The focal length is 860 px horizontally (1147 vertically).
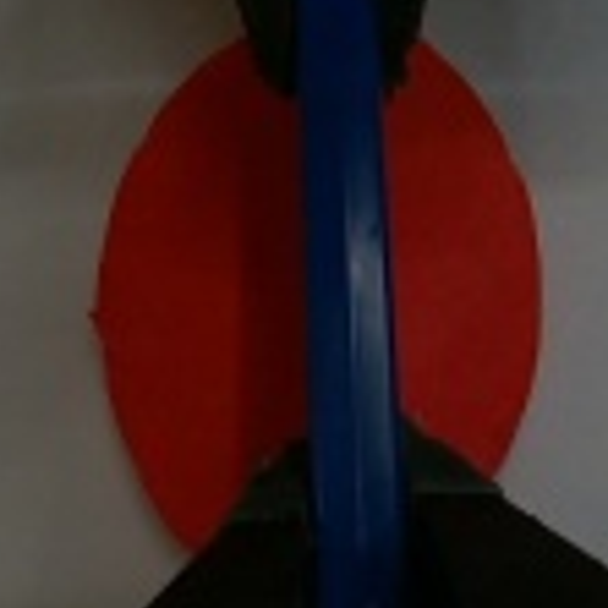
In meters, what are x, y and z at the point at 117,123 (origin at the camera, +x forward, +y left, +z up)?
(0.215, 0.046, 0.033)

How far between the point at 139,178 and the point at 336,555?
10.3 cm

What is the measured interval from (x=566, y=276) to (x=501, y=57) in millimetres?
46

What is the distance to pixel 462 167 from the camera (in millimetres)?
182

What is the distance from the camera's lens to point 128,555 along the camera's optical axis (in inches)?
7.02

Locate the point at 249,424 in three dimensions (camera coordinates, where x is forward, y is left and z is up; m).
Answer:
(0.174, 0.011, -0.019)

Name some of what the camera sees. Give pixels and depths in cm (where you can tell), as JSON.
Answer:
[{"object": "pizza cutter", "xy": [353, 298]}, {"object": "dough", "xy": [194, 309], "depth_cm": 18.3}]

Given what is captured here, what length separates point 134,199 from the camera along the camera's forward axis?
19.4 centimetres

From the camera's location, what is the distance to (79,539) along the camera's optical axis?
18.1 centimetres

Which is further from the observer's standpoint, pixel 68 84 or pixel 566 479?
pixel 68 84

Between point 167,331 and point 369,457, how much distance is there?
0.078 m

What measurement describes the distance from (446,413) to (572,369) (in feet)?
0.102

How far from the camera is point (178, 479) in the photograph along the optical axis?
173 mm

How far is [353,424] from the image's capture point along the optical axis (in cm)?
11.7

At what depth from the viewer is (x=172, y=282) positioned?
186 mm

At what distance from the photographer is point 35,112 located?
8.66 inches
